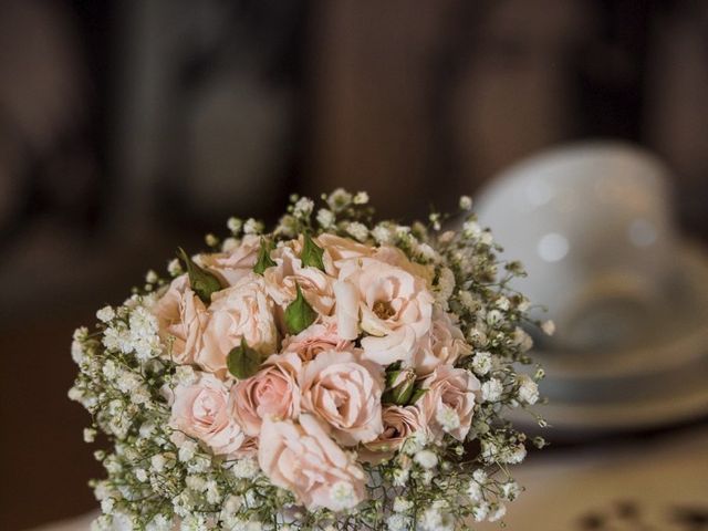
Is the camera more than 1100 mm away from the green leaf seen at (199, 278)?
A) Yes
B) No
B) No
Please report the distance between the lens and the cream colored rose seen at (310, 465).
A) 272 mm
B) 163 mm
C) 454 mm
D) 758 mm
C) 454 mm
Looking at this photo, is the spot at (384, 422) farther from the camera than the spot at (680, 428)?
A) No
B) Yes
A) No
What is the distance between the camera and the spot at (608, 385)?
A) 440 mm
B) 715 mm
B) 715 mm
Find the depth of the spot at (276, 412).
A) 778 mm
B) 460 mm
B) 460 mm
In three-dimensional space, how far apart are the cream colored rose seen at (310, 465) and the green leaf seen at (199, 278)?
A) 50 mm
B) 86 mm
C) 29 mm
B) 86 mm
Give an estimate of the distance between the spot at (276, 412) and the spot at (608, 385).
A) 301 mm
B) 567 mm
A) 301 mm
